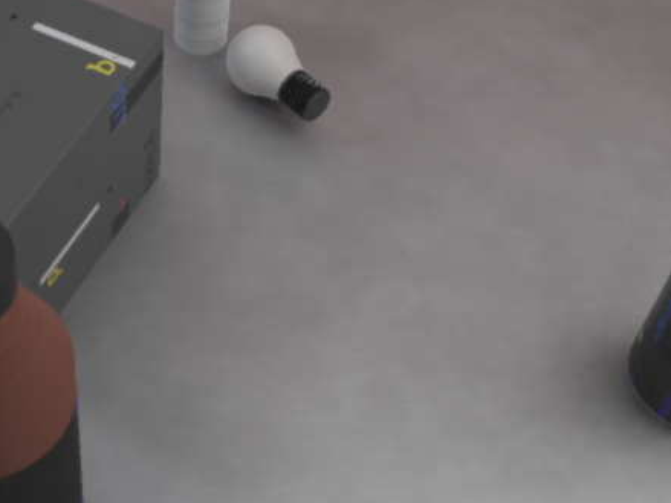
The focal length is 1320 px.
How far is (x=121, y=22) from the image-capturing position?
496 mm

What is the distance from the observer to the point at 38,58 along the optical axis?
1.571 feet

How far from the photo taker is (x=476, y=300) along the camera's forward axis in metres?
0.543

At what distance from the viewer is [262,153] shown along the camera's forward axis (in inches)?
22.76

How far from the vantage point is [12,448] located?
0.354 m
